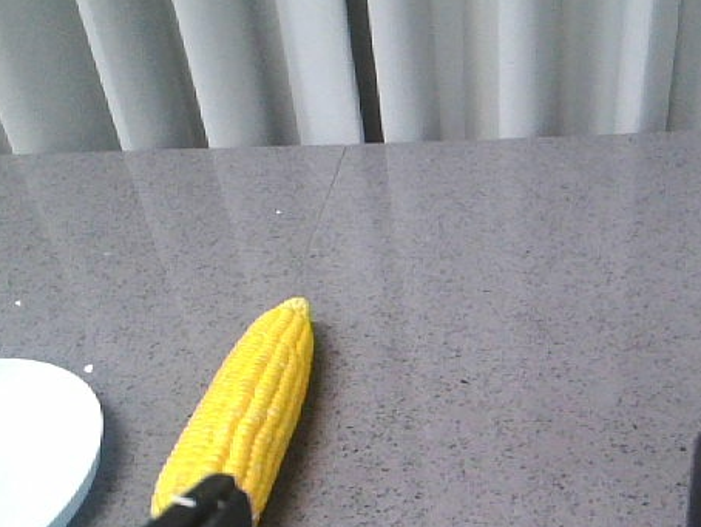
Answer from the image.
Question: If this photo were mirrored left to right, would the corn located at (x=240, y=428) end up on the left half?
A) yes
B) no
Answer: B

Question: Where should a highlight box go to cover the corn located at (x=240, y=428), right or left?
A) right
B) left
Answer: B

